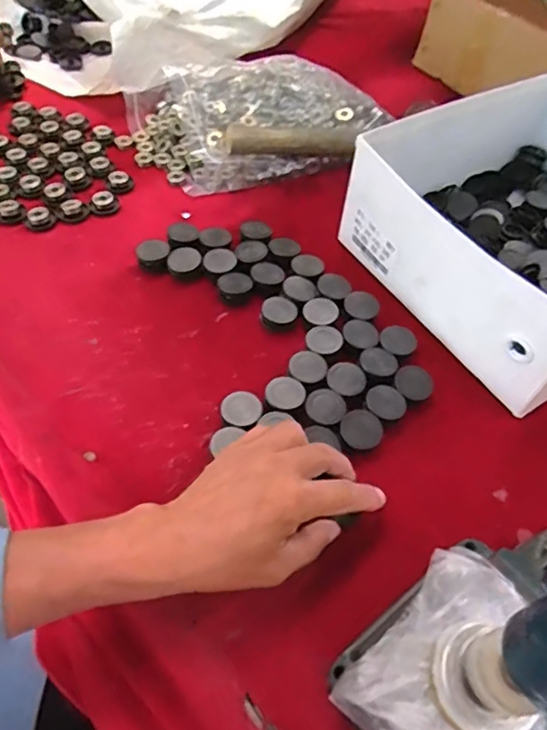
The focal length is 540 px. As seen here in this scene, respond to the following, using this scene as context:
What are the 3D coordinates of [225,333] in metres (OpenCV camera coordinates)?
(-0.045, -0.030, 0.502)

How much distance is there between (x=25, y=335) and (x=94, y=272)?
92 mm

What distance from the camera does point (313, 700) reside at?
324mm

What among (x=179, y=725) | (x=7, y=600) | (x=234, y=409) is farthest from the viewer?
(x=234, y=409)

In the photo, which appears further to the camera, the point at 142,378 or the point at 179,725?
the point at 142,378

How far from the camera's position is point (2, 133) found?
2.241ft

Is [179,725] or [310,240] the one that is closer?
[179,725]

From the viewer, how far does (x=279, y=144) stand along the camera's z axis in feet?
1.992

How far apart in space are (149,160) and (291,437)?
0.440 m

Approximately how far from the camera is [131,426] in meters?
0.435

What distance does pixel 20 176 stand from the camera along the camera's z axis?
2.006 ft

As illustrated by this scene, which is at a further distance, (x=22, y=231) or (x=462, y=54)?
(x=462, y=54)

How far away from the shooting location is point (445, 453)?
431 mm

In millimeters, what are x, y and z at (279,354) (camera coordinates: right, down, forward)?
(5, -9, 480)

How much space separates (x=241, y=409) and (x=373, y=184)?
0.804 ft

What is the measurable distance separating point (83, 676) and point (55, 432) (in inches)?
7.27

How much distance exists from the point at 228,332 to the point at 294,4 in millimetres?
599

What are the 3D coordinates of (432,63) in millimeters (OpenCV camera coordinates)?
(243, -460, 817)

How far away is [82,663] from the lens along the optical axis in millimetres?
403

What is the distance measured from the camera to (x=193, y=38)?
2.361 feet

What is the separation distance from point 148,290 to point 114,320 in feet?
0.158

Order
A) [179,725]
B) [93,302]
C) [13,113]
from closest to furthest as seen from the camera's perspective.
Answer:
[179,725], [93,302], [13,113]

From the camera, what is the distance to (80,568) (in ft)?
1.015
